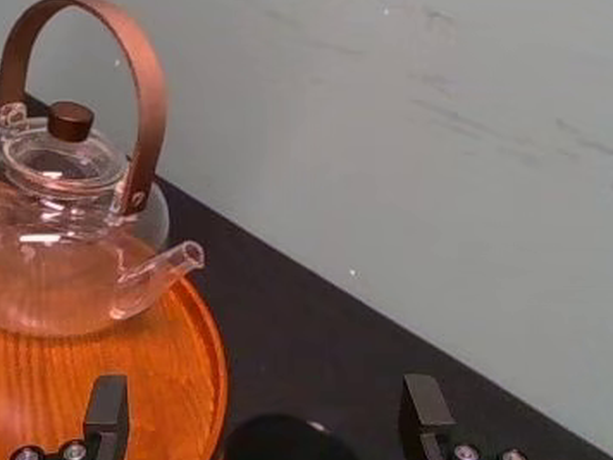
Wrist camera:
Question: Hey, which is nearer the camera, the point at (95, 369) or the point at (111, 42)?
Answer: the point at (95, 369)

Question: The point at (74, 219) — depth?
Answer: 14 in

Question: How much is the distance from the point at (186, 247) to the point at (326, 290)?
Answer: 8 in

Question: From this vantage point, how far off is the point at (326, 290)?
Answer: 21 in

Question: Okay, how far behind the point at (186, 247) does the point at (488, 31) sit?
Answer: 4 in

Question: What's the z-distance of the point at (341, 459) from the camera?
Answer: 13 in

